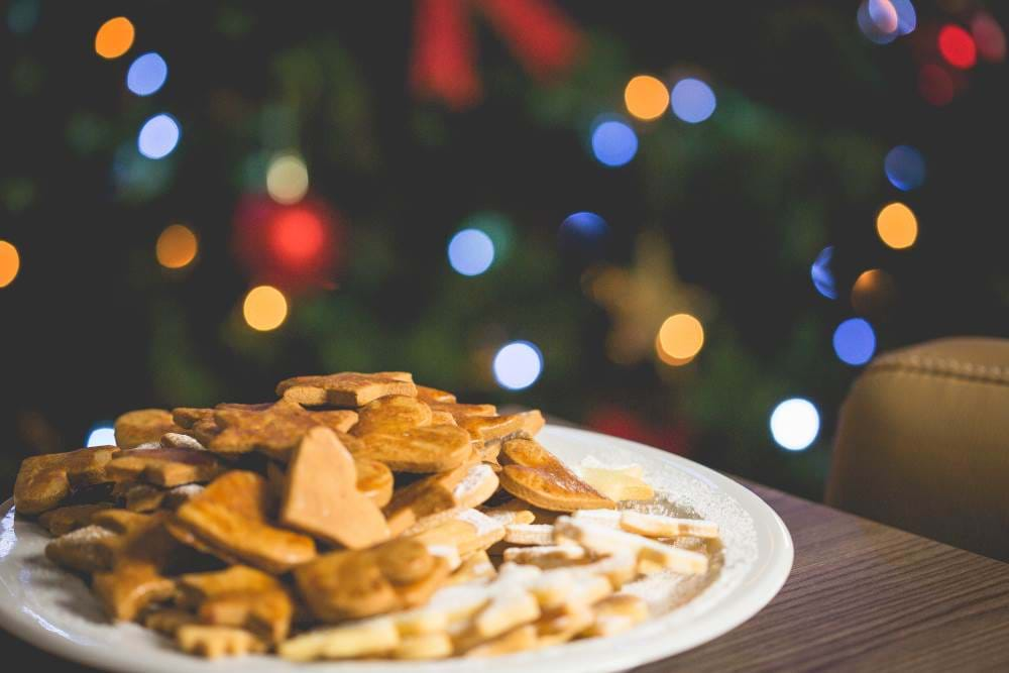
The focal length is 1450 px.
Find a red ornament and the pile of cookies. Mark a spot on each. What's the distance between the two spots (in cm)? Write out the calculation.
Red ornament: pixel (289, 242), depth ≈ 94.6 cm
Pile of cookies: pixel (352, 524), depth ≈ 50.8 cm
Offset in the image plane ≈ 15.4 cm
Depth offset = 94.6 - 50.8 = 43.8 cm
Total distance = √(offset in the image plane² + depth offset²) = √(15.4² + 43.8²) = 46.4 cm
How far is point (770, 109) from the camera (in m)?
1.015
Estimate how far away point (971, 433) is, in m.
0.678
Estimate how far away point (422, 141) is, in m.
0.936
